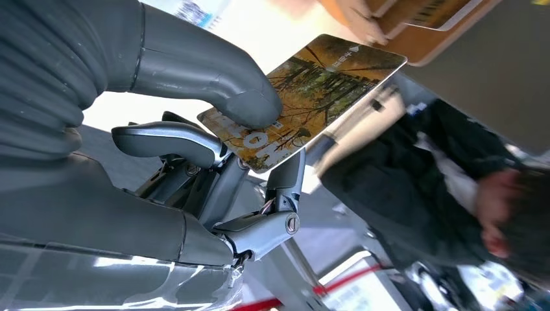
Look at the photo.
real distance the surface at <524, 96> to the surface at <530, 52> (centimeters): 6
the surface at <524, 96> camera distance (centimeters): 29
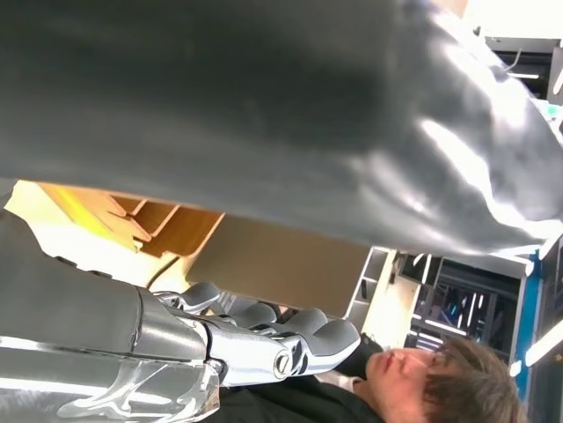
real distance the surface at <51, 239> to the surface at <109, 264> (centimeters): 8
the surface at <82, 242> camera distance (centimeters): 37
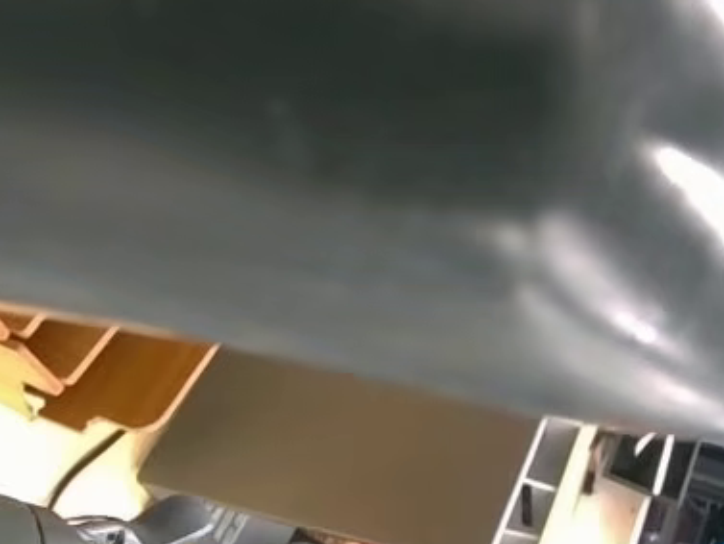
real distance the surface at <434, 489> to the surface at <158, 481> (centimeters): 19
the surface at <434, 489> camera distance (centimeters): 39
